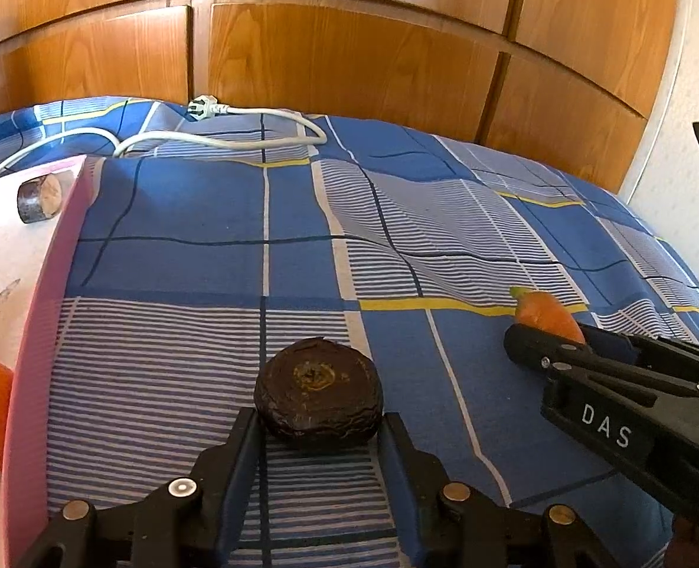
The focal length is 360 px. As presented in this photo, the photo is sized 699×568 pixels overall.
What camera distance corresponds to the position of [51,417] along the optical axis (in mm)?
93

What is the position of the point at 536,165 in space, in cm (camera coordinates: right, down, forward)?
(27.0, -17.6, 45.4)

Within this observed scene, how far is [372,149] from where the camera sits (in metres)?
0.340

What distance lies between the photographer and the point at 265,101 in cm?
39.5

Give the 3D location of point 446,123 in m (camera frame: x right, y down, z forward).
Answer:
(0.137, -0.225, 0.458)

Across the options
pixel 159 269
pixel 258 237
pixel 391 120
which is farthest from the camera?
pixel 391 120

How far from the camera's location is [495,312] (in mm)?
191

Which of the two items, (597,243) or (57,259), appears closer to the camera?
(57,259)

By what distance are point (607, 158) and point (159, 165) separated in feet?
2.332

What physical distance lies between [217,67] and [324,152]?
200mm

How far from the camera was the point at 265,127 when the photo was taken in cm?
31.8

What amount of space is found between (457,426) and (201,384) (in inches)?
3.94

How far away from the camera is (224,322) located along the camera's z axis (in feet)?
0.491

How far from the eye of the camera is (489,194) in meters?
0.301

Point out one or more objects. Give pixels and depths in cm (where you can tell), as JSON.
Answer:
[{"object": "white power cable", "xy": [229, 143]}, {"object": "carrot", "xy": [546, 316], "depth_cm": 15.9}, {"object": "dark wrinkled avocado", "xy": [320, 395], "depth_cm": 11.1}, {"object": "pink-edged white tray", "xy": [38, 339], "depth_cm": 9.7}]

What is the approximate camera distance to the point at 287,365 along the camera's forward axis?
11.8 cm

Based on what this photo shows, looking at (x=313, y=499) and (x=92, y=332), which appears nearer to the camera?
(x=313, y=499)

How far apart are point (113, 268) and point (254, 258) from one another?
0.077 metres
